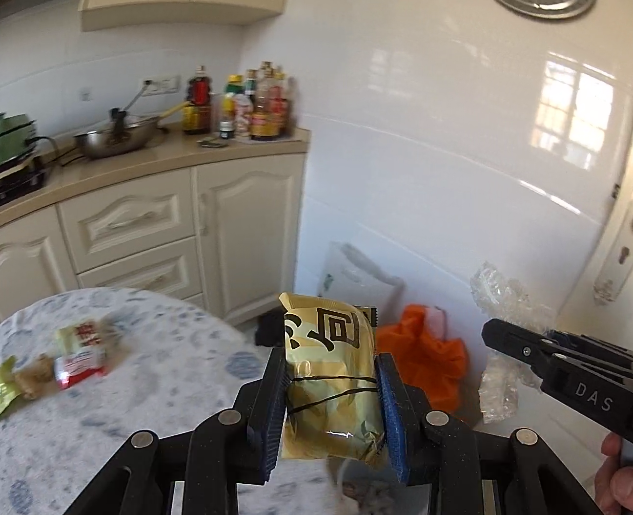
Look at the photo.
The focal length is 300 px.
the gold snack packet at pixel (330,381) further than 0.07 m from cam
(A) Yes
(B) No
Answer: A
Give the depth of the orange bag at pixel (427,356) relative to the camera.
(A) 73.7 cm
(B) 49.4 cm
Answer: A
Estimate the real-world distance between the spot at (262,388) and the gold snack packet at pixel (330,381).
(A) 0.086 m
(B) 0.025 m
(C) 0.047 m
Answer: B
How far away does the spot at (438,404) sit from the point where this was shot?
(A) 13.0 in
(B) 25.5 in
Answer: B
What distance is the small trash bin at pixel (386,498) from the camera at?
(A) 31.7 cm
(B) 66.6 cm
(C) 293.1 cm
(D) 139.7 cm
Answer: B
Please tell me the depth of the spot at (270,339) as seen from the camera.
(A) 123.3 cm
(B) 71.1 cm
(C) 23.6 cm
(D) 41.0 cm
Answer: A
